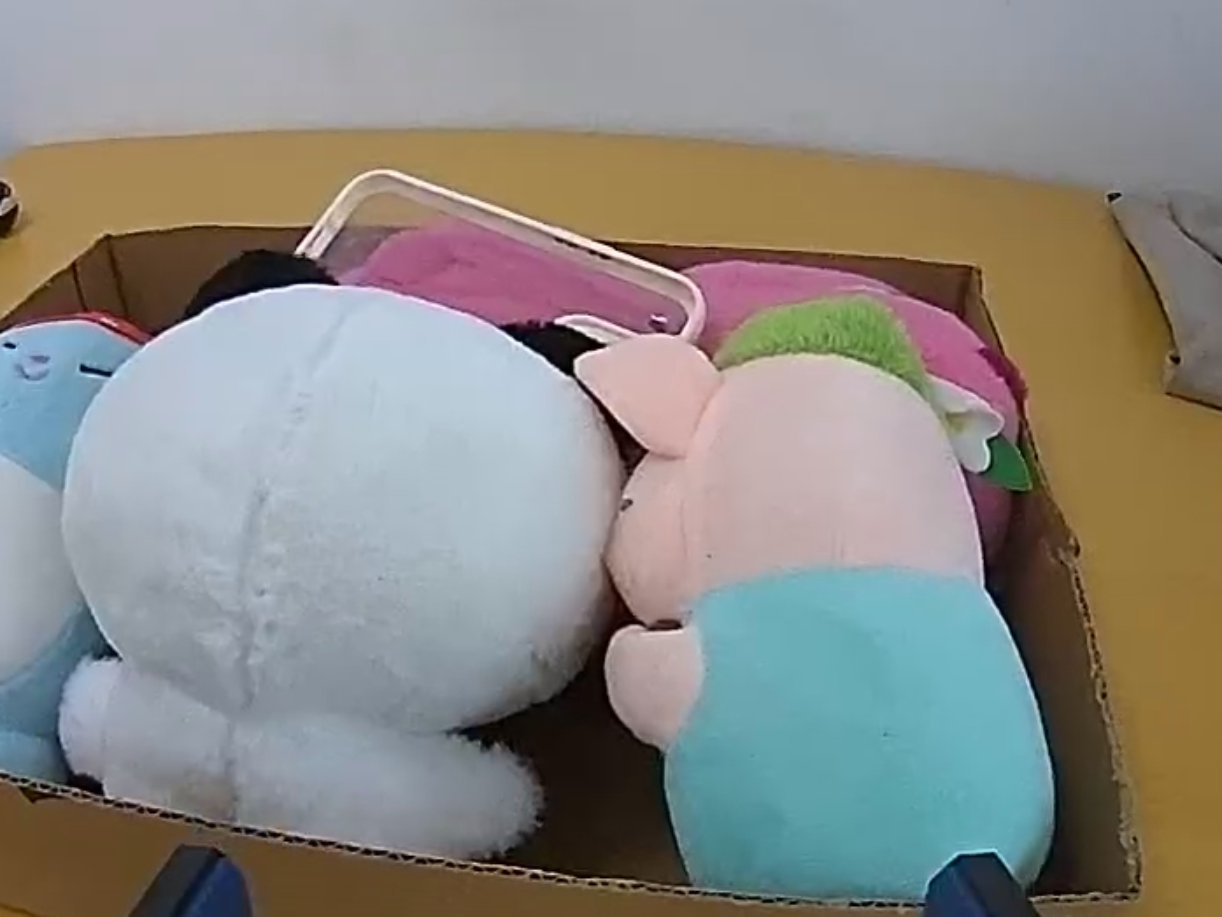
> To sit in the horizontal centre of the image, should the teal plush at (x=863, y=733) move right or left?
A) left
B) right
A) left
> In this gripper camera view, is the teal plush too wide to fit between fingers that open to 4 cm?
A) Yes
B) No
A) Yes
